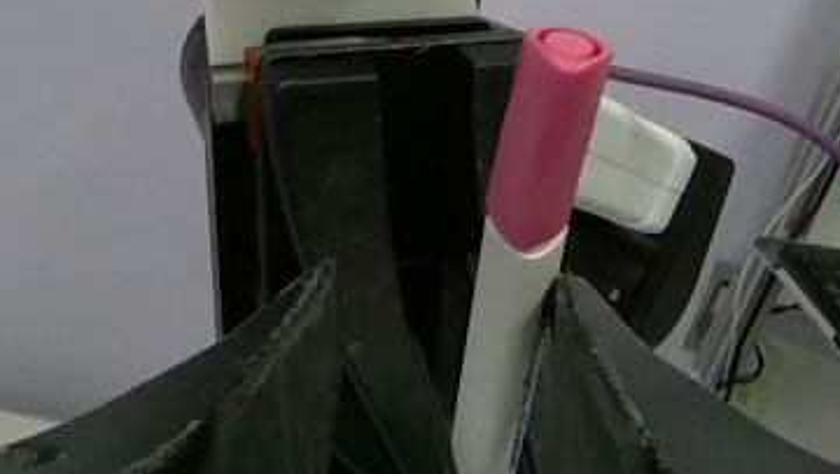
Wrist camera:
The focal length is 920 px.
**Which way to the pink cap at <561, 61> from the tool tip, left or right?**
Right

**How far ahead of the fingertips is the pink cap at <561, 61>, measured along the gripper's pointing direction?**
0.7 cm

